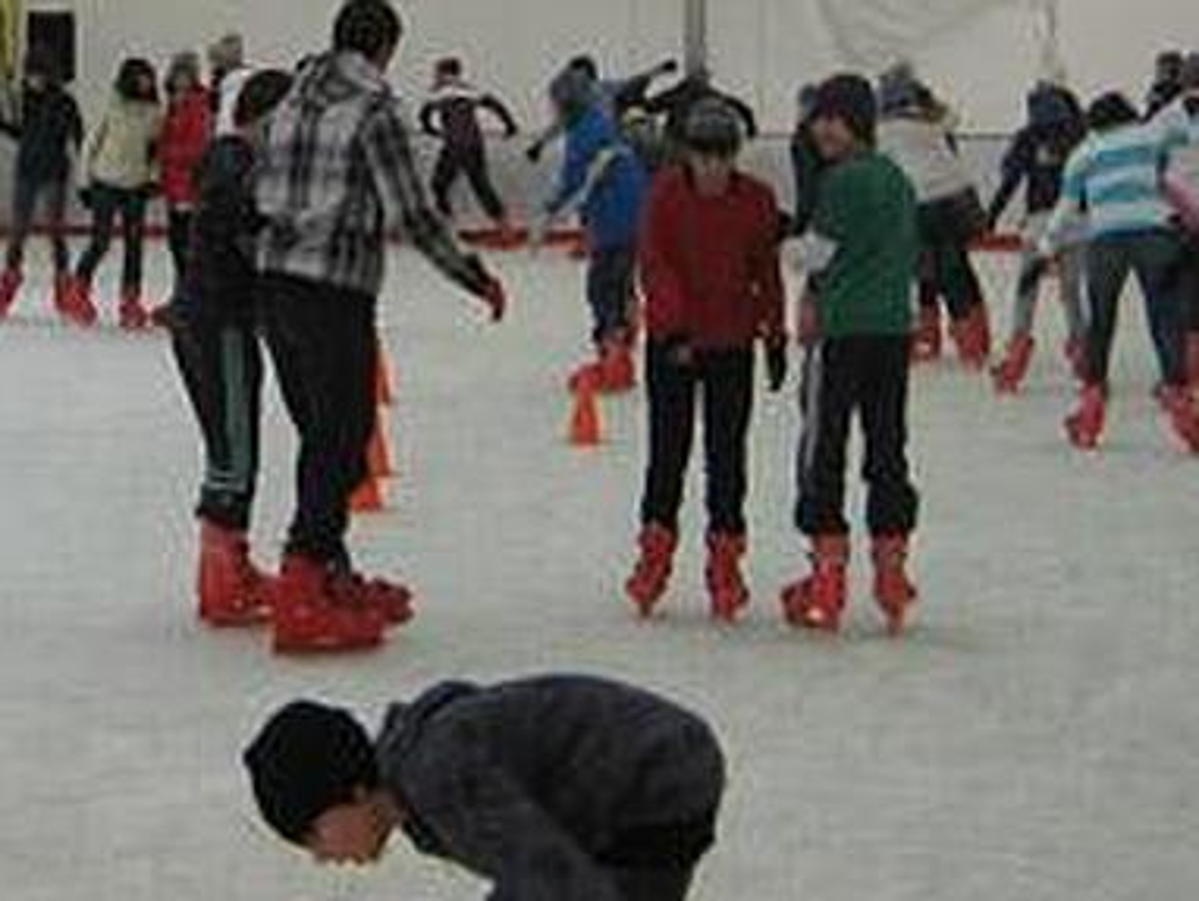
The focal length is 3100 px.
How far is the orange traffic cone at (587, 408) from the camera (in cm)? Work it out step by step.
Endpoints: (589, 377), (582, 447)
Real size ≈ 30.2 cm
Size in the image = √((589 - 582)² + (447 - 377)²) = 70 px
Distance = focal length · real size / size in the image = 3100 · 30.2 / 70 = 1337.4 cm
